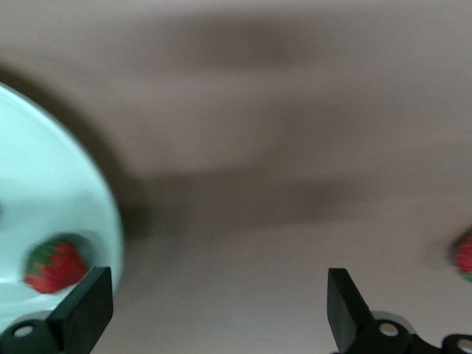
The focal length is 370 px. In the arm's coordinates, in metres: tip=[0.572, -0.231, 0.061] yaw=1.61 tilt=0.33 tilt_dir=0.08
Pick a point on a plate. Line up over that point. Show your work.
Plate: pixel (24, 181)
Where the gripper would land: (225, 195)
Offset right in the image ≈ -0.118 m
Offset up in the image ≈ 0.016 m
Image right, in the arm's axes = (cos(yaw), sin(yaw)) = (cos(1.61), sin(1.61)) = (-0.039, 0.999)
Image up, in the arm's axes = (-sin(yaw), cos(yaw)) = (-0.999, -0.039)
Move = offset right × image right + offset up × image up = -0.118 × (-0.039, 0.999) + 0.016 × (-0.999, -0.039) = (-0.011, -0.119) m
Goal = tip + move = (0.572, -0.231) + (-0.011, -0.119) = (0.561, -0.350) m
Length of the move = √((-0.011)² + (-0.119)²) = 0.120 m
Already lined up (within 0.02 m)? 0.120 ≥ 0.02, so no
